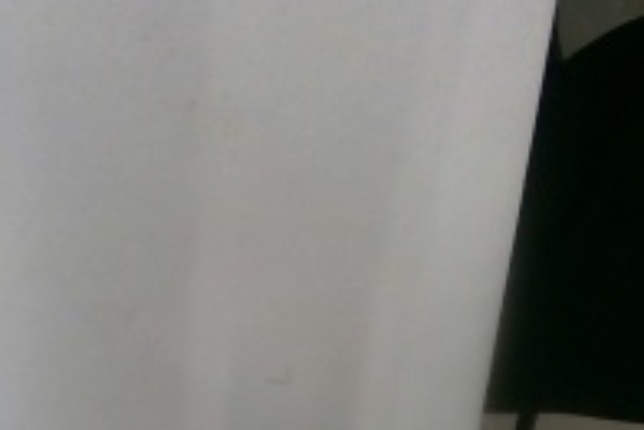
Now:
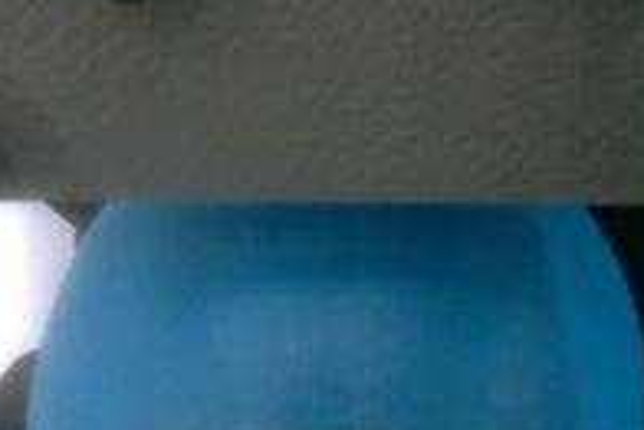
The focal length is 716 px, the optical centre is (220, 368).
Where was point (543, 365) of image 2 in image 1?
out of view
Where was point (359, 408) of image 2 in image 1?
out of view
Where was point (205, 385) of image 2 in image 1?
out of view
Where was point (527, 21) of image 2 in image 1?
moved
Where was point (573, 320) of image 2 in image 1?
out of view
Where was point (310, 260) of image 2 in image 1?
out of view
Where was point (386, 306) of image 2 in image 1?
out of view
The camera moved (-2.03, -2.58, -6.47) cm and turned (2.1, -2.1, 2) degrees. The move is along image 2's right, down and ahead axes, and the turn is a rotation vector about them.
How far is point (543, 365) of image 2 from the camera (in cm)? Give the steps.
In image 1: out of view, so can't triangulate
Depth by eye ≈ 6.7 cm
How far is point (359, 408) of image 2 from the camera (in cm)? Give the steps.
In image 1: out of view, so can't triangulate
Depth by eye ≈ 6.4 cm
